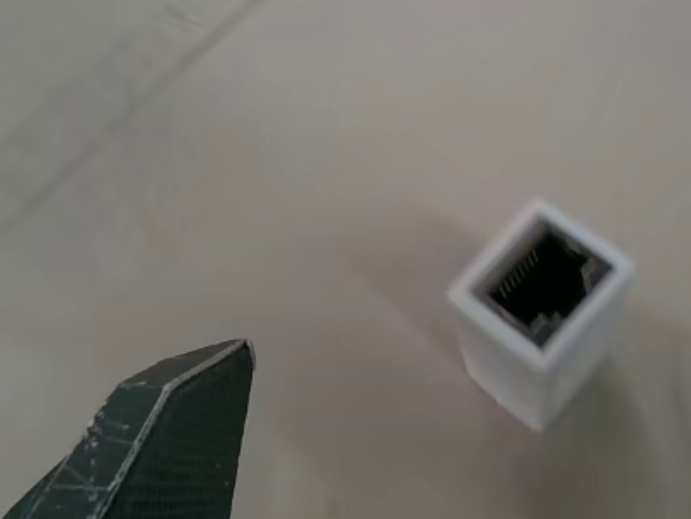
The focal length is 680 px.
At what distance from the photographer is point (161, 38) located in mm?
205

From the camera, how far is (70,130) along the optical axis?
7.83 inches

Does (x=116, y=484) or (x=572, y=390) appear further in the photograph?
(x=572, y=390)

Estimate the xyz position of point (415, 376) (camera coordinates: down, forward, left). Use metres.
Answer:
(0.023, 0.129, -0.014)

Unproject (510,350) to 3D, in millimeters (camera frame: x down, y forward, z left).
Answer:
(14, 101, -25)

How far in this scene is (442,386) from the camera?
12.7cm

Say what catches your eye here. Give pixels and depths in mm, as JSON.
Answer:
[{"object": "coupler", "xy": [540, 309], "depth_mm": 116}]

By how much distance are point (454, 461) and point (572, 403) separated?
24 millimetres

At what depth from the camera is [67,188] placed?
189 millimetres

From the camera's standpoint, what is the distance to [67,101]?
0.671 ft

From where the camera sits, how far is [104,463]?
0.215ft

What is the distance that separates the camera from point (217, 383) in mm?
88

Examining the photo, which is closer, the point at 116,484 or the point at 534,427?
the point at 116,484

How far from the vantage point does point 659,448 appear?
108 millimetres

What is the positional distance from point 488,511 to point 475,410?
0.019 meters

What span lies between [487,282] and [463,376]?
0.027 metres

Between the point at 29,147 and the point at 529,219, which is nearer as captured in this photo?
the point at 529,219
